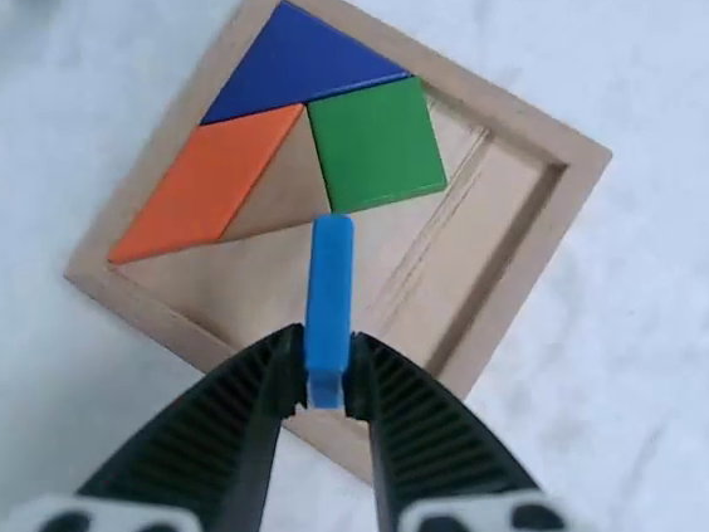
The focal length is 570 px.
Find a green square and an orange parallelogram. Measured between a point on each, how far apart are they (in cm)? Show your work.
Green square: pixel (373, 147), depth: about 18.0 cm
Orange parallelogram: pixel (211, 191), depth: about 18.2 cm
Difference in the image plane: about 5.4 cm
Depth difference = 18.2 - 18.0 = 0.2 cm
Straight-line distance = sqrt(difference in the image plane^2 + depth difference^2) = sqrt(5.4^2 + 0.2^2) = 5.4 cm
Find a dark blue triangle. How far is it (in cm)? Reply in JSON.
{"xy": [299, 64], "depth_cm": 18.4}
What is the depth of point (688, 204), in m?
0.181
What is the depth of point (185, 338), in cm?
18.3
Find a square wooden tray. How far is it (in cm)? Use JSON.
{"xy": [483, 98], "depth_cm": 18.4}
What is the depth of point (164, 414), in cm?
9.9
